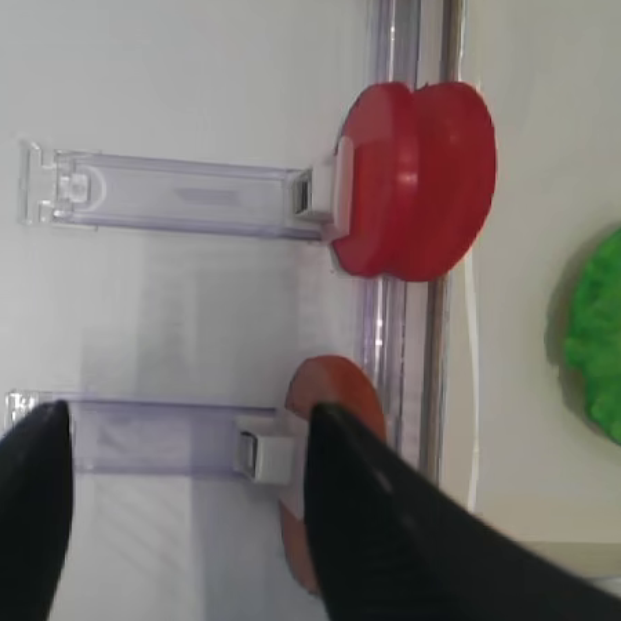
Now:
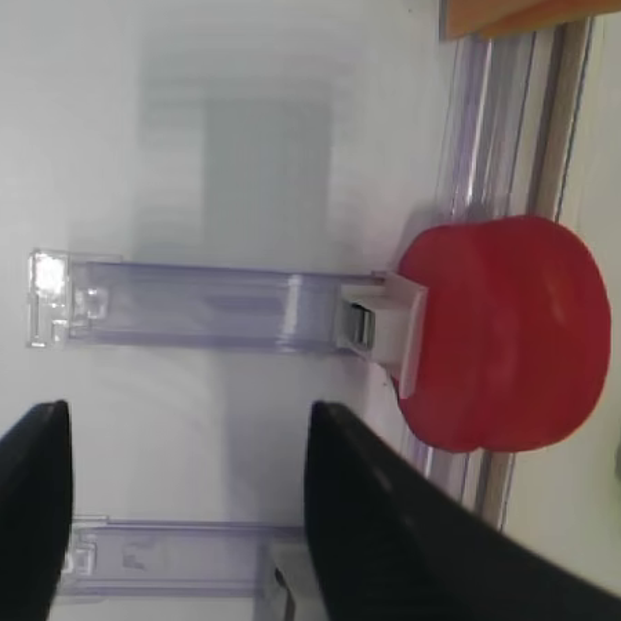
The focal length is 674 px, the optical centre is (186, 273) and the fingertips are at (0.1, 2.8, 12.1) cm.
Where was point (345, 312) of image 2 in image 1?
[291, 195]
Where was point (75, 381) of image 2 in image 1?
[60, 260]
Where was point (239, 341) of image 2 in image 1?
[203, 226]
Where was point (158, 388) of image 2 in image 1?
[133, 268]
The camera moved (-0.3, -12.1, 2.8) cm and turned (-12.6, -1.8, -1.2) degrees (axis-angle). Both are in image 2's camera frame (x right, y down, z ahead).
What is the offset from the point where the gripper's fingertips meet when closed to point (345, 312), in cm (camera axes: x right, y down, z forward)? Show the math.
Same point in image 1: (291, 195)
Lens distortion: small
Corrected for the turn = (291, 195) rotated by (12.6, 1.8, 1.2) degrees = (322, 40)
Disparity in y = 40 − 312 = -272 px
Pixels from centre = 40 − 273 = -233 px
Depth = (focal length × move down − pixels from centre × move ahead) / disparity = (674 × (-12.1) − (-233) × 2.8) / (-272) = (-8155.4 − (-652.4)) / (-272) = -7503 / (-272) = 27.6 cm
Right of the camera = (x − centre x) × depth / focal length = (345 − 186) × 27.6 / 674 = 6.5 cm
Down from the camera = (y − centre y) × depth / focal length = (312 − 273) × 27.6 / 674 = 1.6 cm
From the fingertips = (right, down, depth) − fingertips = (6.5, 1.6, 27.6) − (0.1, 2.8, 12.1) = (6.4, -1.2, 15.5) cm
Between the fingers? no
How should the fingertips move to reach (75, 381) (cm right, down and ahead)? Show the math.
Same point in image 1: (60, 260)
Lens distortion: small
Corrected for the turn = (60, 260) rotated by (12.6, 1.8, 1.2) degrees = (80, 107)
Disparity in y = 107 − 381 = -274 px
Pixels from centre = 107 − 273 = -166 px
Depth = (focal length × move down − pixels from centre × move ahead) / disparity = (674 × (-12.1) − (-166) × 2.8) / (-274) = (-8155.4 − (-464.8)) / (-274) = -7690.6 / (-274) = 28.1 cm
Right of the camera = (x − centre x) × depth / focal length = (75 − 186) × 28.1 / 674 = -4.6 cm
Down from the camera = (y − centre y) × depth / focal length = (381 − 273) × 28.1 / 674 = 4.5 cm
From the fingertips = (right, down, depth) − fingertips = (-4.6, 4.5, 28.1) − (0.1, 2.8, 12.1) = (-4.7, 1.7, 16.0) cm
Between the fingers? no
